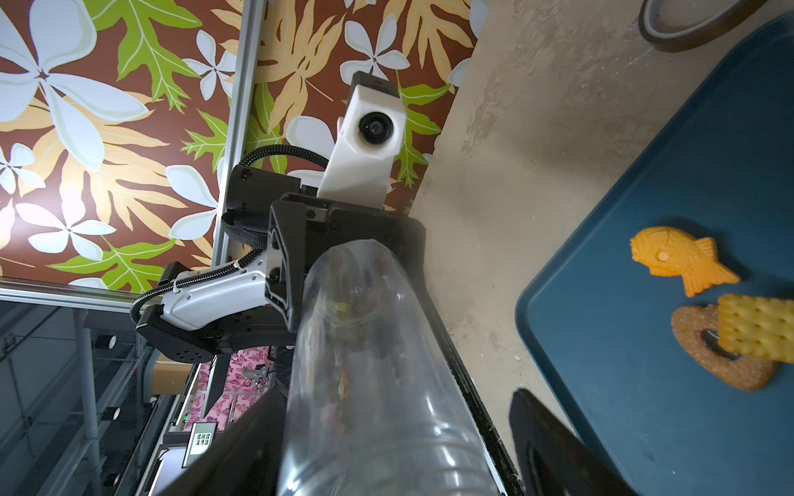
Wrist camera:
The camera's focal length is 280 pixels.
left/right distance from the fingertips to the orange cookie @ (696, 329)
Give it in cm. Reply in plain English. Lining my fingers up with the orange cookie @ (696, 329) takes a sideways move of 21 cm to the right.
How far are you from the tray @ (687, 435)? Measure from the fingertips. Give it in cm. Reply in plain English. The gap from the gripper tips to the tray @ (687, 435) is around 24 cm.
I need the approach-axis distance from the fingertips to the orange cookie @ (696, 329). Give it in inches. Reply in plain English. Depth-wise, along the approach, the orange cookie @ (696, 329) lies in front of the fingers by 3 in.
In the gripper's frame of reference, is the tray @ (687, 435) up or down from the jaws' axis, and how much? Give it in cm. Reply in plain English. In the end effector's frame, the vertical correction needed to align with the tray @ (687, 435) is 11 cm down.
